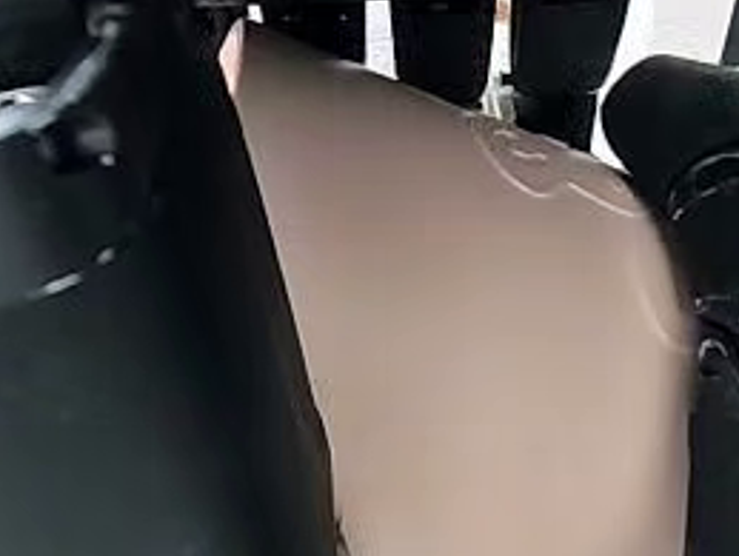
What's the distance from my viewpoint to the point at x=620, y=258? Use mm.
87 mm
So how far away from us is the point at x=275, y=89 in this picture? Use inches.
3.5 in
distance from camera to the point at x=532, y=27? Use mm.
115 mm
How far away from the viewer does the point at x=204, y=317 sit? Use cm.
6.6 cm
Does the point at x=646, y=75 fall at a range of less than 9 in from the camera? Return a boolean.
True
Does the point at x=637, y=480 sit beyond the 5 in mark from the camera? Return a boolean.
False
